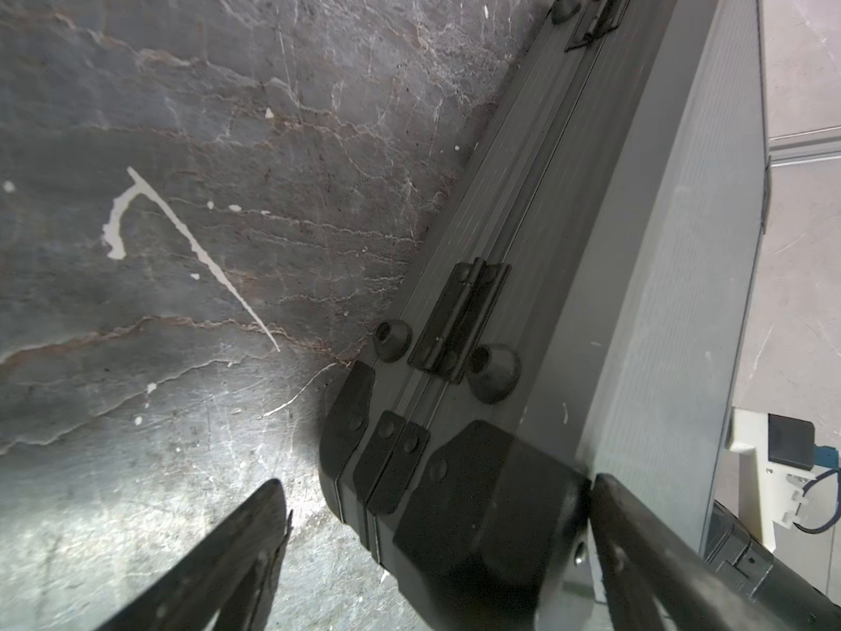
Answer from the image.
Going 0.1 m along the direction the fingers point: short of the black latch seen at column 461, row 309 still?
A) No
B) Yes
A
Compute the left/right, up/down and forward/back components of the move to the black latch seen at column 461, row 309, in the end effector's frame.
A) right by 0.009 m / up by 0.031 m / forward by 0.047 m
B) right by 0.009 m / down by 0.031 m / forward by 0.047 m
A
